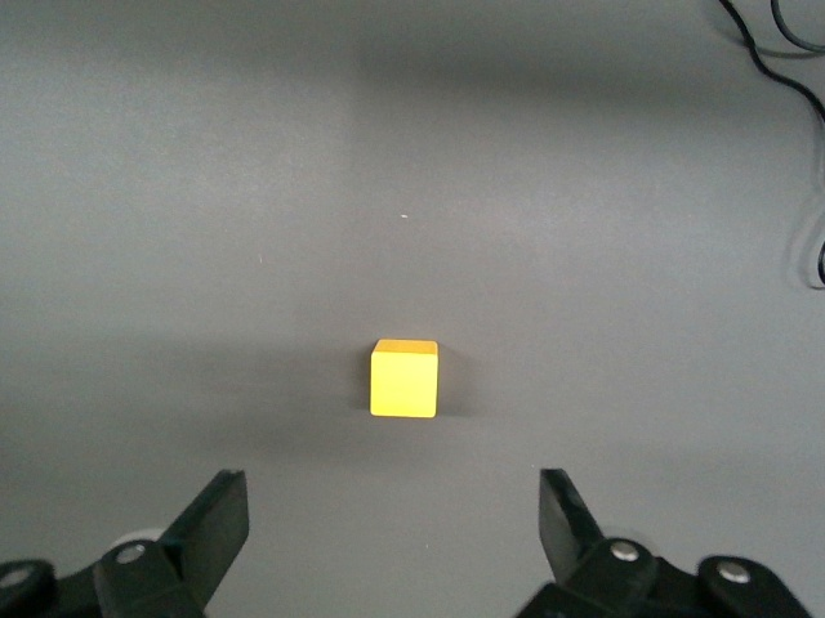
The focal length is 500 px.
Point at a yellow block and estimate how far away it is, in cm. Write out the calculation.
Pixel: (402, 379)
Edge pixels: (371, 377), (438, 379)
Size in the image = √((438 - 371)² + (379 - 377)²) = 67 px
Physical size ≈ 5.0 cm
Distance = focal length · physical size / size in the image = 500 · 5.0 / 67 = 37.3 cm
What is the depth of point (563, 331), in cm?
41.7
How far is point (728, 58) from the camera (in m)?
0.383
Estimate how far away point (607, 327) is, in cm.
41.5
